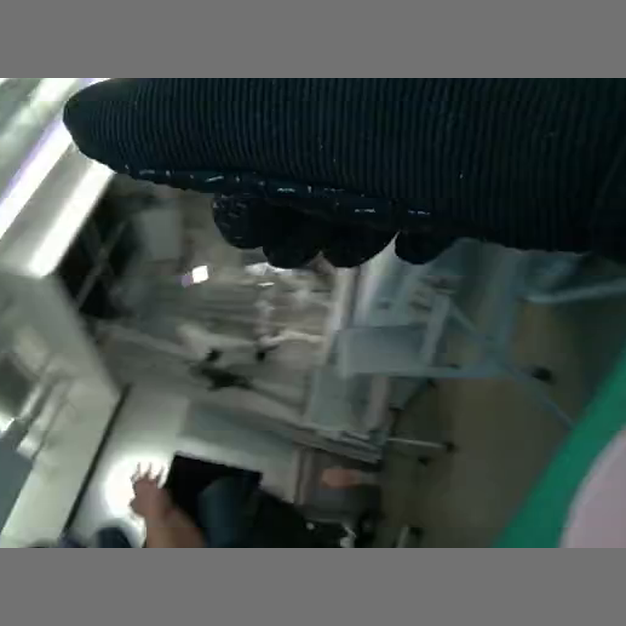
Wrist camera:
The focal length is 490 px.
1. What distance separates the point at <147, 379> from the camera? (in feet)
around 14.4 feet
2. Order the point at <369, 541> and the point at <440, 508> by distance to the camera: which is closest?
the point at <440, 508>
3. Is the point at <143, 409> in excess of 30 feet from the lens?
nope
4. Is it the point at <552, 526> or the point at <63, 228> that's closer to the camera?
the point at <552, 526>
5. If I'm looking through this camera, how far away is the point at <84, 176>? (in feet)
around 10.0 feet
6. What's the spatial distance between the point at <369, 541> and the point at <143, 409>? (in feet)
around 7.4 feet
